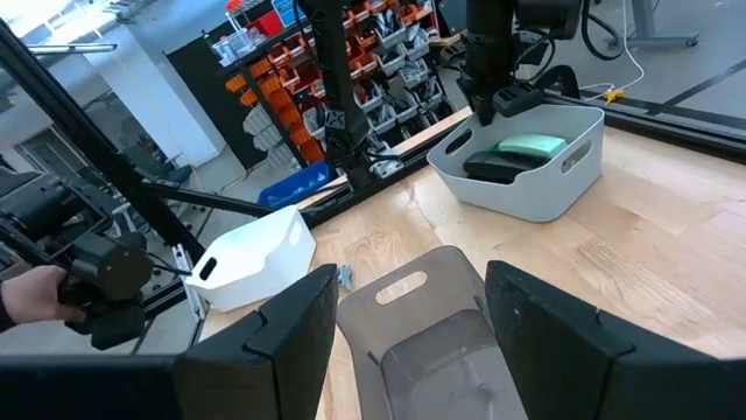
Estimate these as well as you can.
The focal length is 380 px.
<question>To center the gripper on the white oval plastic bin at (544, 190), go left or right?</question>
<answer>right</answer>
<question>Estimate the distance from the camera to the white oval plastic bin at (544, 190). Roughly is fine.</question>
<answer>43 centimetres</answer>
